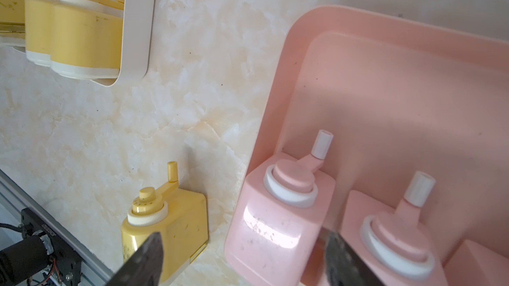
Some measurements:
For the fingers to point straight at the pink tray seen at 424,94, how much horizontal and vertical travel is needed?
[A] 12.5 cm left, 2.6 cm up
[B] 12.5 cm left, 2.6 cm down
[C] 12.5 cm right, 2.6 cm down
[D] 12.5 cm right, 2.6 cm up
D

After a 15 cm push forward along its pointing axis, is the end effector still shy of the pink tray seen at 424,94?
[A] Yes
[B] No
B

